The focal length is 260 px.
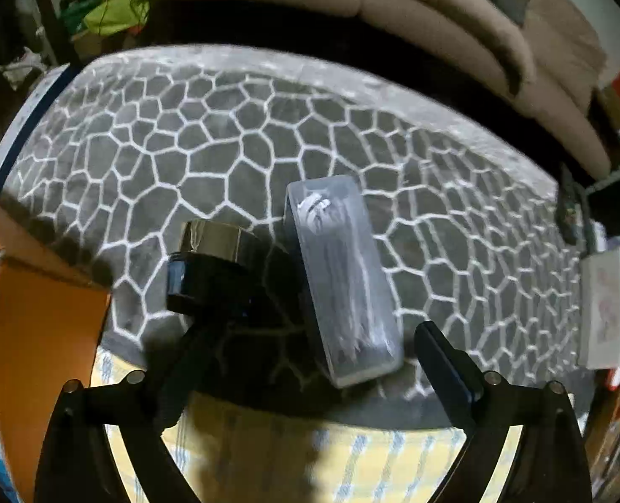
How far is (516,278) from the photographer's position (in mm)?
191

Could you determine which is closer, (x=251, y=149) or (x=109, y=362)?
(x=109, y=362)

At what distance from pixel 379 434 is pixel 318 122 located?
23.2 cm

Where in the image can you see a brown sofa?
(505, 43)

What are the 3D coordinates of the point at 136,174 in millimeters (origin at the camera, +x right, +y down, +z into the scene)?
(-125, -55, 152)

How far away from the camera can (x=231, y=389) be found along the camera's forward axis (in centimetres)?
13.1

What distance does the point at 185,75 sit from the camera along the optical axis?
182 mm

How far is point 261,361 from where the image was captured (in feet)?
0.456

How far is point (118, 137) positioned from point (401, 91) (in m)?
0.270

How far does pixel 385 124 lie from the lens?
0.202 meters

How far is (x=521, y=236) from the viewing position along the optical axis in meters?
0.206

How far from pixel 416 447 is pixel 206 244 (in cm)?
19.0

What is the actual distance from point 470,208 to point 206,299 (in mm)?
216

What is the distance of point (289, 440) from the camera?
0.127m

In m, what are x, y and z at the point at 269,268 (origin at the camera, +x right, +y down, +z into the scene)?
(-0.024, 0.010, 0.154)

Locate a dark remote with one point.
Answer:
(569, 211)

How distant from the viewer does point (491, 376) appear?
0.066 meters

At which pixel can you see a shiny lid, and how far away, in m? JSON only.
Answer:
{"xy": [216, 240], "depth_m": 0.113}

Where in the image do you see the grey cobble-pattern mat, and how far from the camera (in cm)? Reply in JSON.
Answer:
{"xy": [190, 148], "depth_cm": 16.5}

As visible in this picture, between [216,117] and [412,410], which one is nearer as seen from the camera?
[412,410]

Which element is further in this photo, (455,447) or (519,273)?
(519,273)

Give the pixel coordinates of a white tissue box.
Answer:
(607, 309)
